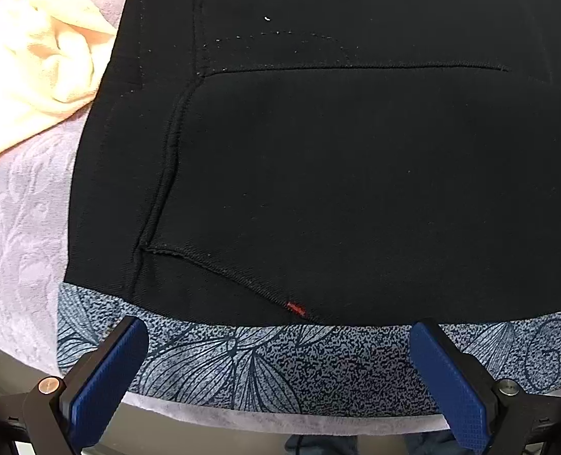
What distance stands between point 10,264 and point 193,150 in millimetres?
199

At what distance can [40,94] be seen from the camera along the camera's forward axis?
0.211m

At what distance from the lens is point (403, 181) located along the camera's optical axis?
0.163m

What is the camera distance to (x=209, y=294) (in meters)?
0.167

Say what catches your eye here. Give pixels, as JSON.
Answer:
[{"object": "crumpled pale yellow cloth", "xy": [4, 95]}, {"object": "lilac bedspread", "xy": [0, 237]}]

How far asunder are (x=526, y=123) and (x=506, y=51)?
6.2 cm

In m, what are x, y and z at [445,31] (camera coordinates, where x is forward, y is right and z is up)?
(0.168, 0.117, 0.139)

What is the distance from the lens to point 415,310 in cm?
14.5

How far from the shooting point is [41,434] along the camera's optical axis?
4.4cm

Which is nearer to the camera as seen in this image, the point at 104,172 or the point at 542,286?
the point at 542,286

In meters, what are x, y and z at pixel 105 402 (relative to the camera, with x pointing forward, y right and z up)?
(0.073, -0.052, -0.052)

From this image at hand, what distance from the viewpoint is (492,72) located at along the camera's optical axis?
16.2 centimetres

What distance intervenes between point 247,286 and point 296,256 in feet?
0.100

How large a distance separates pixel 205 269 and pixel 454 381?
5.39 inches

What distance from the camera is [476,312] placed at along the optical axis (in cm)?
13.8

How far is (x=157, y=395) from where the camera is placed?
0.161 m
